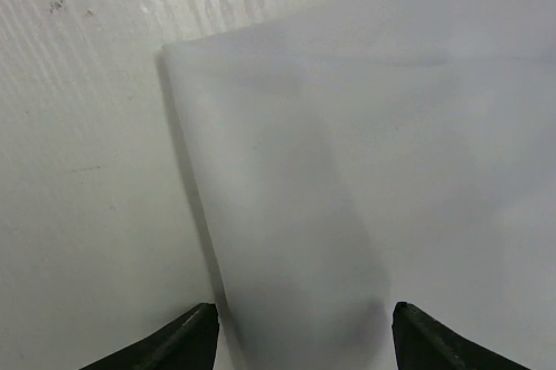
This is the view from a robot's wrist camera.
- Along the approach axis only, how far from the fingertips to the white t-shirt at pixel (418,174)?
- 4.8 cm
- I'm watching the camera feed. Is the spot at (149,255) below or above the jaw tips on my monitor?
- above
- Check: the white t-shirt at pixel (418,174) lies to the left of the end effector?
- no
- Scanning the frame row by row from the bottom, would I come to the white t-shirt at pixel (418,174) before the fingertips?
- no
